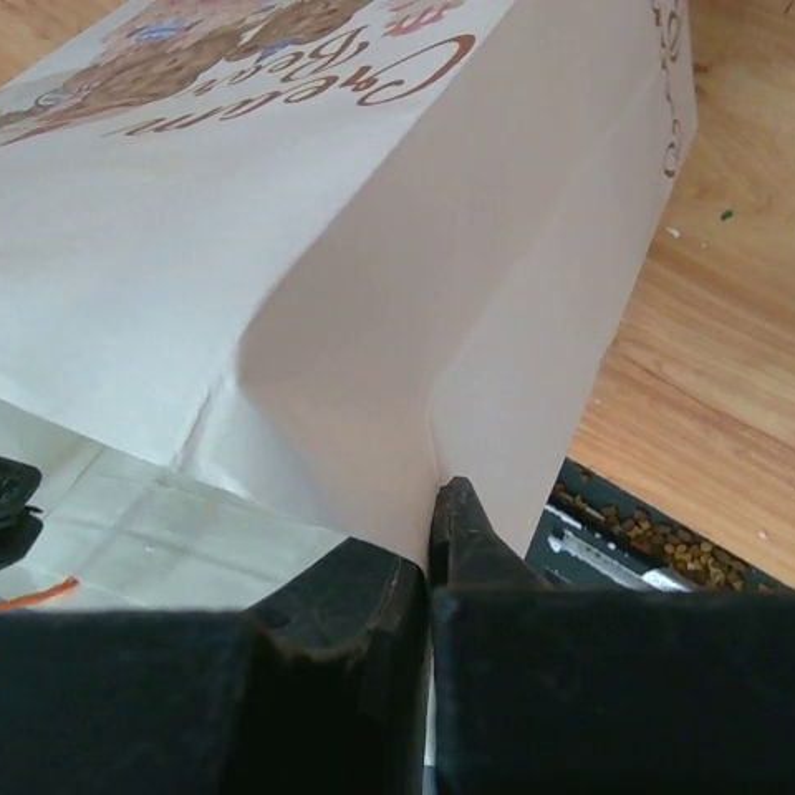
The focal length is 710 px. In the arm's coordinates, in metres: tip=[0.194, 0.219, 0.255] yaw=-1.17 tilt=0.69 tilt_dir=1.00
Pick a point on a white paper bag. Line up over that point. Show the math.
White paper bag: pixel (255, 255)
Going straight down, the gripper lands at: (660, 288)
Gap right in the image ≈ -0.007 m
Gap up in the image ≈ 0.051 m
Image right, in the arm's axes = (cos(yaw), sin(yaw)) = (cos(-1.17), sin(-1.17)) = (0.390, -0.921)
Image up, in the arm's axes = (-sin(yaw), cos(yaw)) = (0.921, 0.390)
Move = gap right × image right + gap up × image up = -0.007 × (0.390, -0.921) + 0.051 × (0.921, 0.390) = (0.044, 0.026) m
New position = tip + move = (0.194, 0.219) + (0.044, 0.026) = (0.238, 0.245) m
Distance to move = √(0.044² + 0.026²) = 0.051 m
Lined up to begin with (within 0.02 m)? 0.051 ≥ 0.02, so no
